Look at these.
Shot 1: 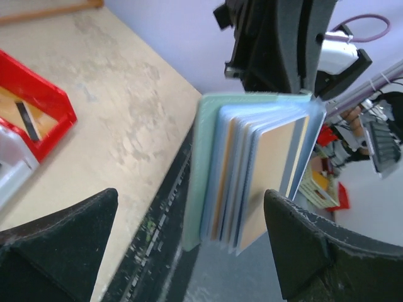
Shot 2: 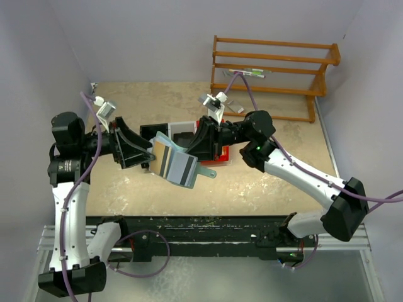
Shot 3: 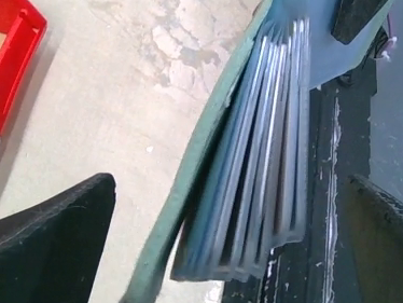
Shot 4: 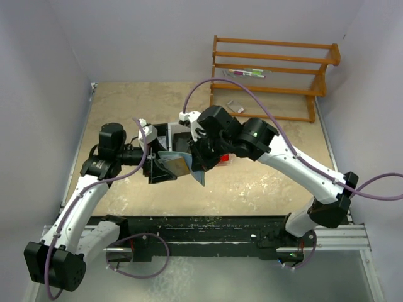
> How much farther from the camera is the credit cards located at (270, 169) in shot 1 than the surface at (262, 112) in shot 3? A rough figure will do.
0.04 m
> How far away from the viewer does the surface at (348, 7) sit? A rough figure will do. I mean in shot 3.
About 0.13 m
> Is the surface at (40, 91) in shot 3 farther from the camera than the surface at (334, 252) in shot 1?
Yes
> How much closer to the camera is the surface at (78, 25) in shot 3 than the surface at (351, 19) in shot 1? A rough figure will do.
0.23 m
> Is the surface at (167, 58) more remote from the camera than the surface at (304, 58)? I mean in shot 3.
Yes
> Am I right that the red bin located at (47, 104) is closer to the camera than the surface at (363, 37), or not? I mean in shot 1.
Yes
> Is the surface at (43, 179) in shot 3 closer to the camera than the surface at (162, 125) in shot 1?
Yes
